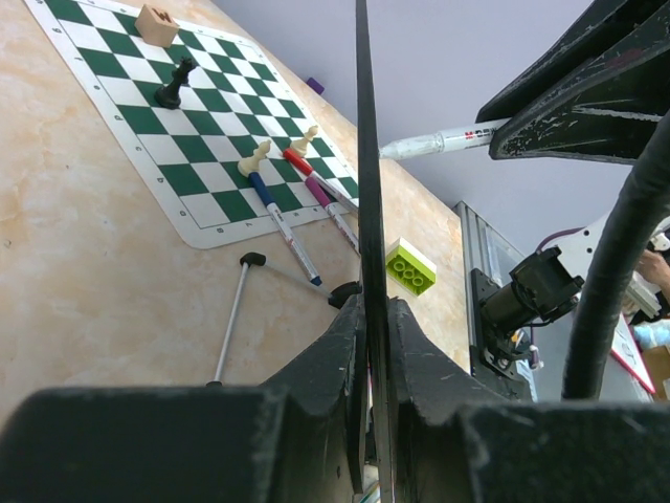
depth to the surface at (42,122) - 37.7 centimetres
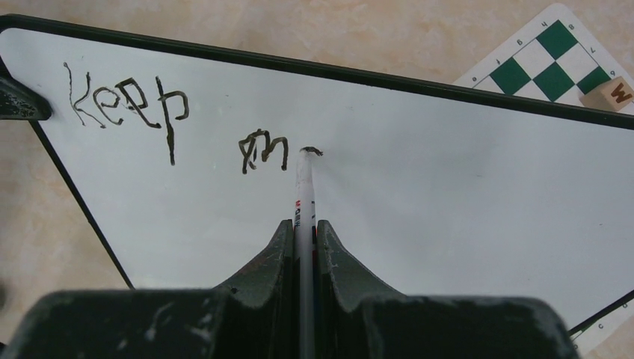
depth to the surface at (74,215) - 38.7 centimetres
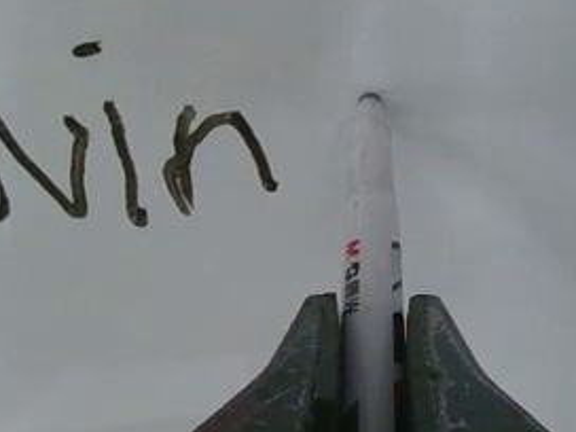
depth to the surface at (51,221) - 21.0 centimetres
